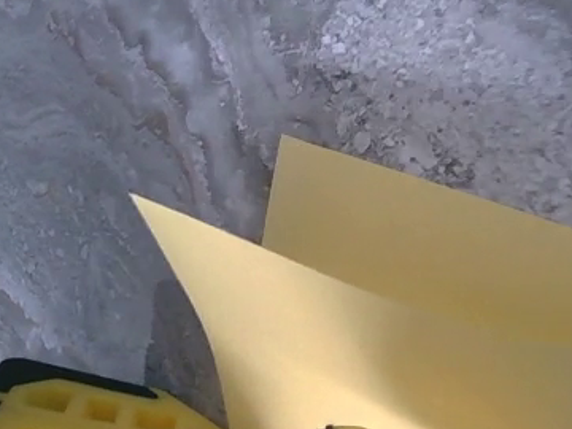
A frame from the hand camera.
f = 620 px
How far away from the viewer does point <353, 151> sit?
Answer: 0.121m, roughly.
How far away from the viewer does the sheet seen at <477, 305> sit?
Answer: 0.101m, roughly.
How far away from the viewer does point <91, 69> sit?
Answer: 0.183m, roughly.
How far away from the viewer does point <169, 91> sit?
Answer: 0.160m, roughly.
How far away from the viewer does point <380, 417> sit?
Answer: 0.118m, roughly.
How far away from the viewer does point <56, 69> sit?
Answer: 0.197m, roughly.
